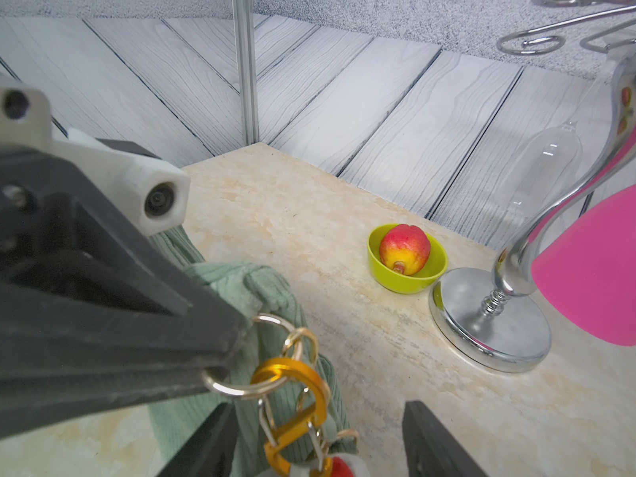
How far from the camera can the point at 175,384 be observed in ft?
0.222

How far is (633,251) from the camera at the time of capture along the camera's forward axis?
16.5cm

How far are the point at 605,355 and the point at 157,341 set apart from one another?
495mm

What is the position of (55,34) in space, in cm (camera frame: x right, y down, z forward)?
(-36.5, -26.4, 38.8)

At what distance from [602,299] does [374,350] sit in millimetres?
195

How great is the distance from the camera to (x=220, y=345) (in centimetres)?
7.0

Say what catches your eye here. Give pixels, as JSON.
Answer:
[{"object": "clear glass", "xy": [549, 165]}]

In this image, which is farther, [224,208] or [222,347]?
[224,208]

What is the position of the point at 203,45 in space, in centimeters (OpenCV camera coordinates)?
(-22.4, -35.0, 54.0)

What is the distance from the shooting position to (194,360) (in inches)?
2.62

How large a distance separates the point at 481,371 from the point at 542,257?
15.1 cm

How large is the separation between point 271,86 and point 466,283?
1.792 ft

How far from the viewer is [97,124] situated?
45.8 cm

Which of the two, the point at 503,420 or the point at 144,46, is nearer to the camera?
the point at 503,420

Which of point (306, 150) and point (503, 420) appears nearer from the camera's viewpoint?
point (503, 420)

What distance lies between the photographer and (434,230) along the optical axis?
1.585 feet

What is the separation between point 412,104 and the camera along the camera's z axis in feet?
1.548

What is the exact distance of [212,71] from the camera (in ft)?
1.869
